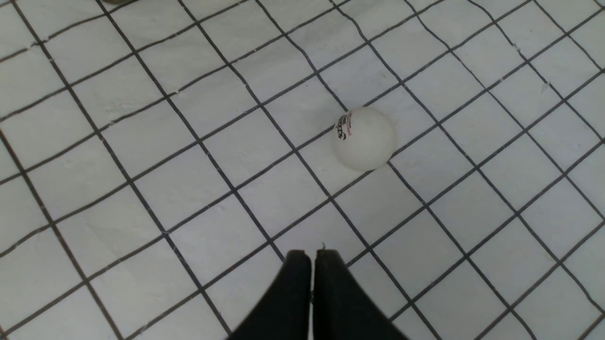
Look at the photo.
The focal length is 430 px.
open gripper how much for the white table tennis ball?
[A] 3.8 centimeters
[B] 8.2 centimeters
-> A
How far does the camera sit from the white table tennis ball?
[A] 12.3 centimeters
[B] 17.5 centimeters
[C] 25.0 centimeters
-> C
